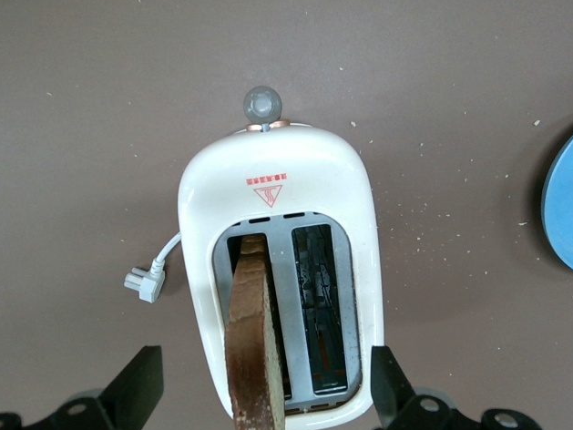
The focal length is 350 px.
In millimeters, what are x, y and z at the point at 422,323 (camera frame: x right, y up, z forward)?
(165, -133, 424)

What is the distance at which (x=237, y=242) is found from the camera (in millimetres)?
247

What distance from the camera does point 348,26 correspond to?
34.3 cm

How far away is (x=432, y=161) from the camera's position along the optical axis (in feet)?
1.236

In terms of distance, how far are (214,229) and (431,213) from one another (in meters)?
0.269

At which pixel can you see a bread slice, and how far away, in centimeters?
(255, 339), 17.5 centimeters

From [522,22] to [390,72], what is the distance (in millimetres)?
137

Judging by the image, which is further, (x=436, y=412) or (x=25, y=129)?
(x=25, y=129)

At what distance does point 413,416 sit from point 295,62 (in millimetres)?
327

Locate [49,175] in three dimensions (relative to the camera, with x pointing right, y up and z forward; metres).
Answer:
(-0.247, 0.041, 0.368)

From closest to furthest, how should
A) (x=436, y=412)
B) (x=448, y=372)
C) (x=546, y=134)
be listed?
(x=436, y=412)
(x=546, y=134)
(x=448, y=372)

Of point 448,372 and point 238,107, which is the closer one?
point 238,107

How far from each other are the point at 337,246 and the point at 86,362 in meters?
0.371

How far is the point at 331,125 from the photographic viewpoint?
365 millimetres

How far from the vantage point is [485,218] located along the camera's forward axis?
39.4 cm

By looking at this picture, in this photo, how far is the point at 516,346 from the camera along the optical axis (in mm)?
436

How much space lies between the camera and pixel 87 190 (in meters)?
0.373

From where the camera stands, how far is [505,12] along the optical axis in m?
0.344
